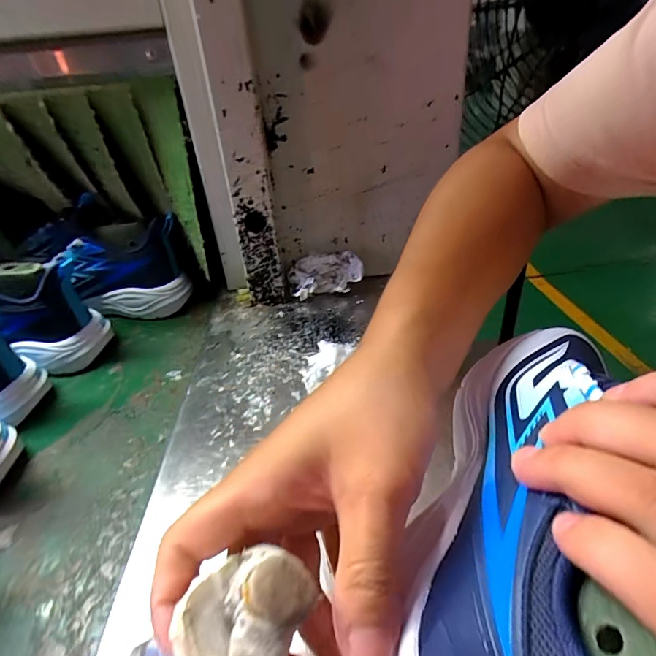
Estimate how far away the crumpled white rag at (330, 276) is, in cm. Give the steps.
Opposite edges: (288, 280), (363, 266)
Real size: about 8.7 cm
Size in pixels = sqrt((363 - 288)^2 + (280 - 266)^2) = 76 px
Focal length: about 420 px
Depth = focal length * real size / size in pixels = 420 * 8.7 / 76 = 48.1 cm
